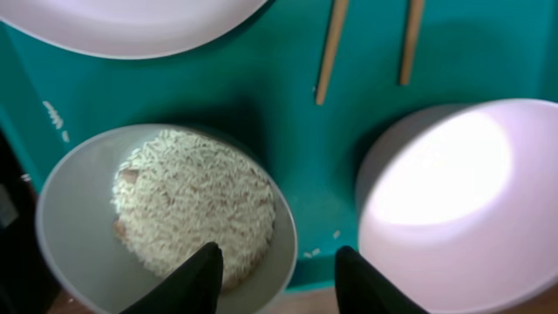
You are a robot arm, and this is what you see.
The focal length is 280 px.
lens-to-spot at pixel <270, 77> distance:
151 mm
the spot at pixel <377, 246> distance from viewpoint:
157 mm
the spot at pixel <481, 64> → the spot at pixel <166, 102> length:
174 mm
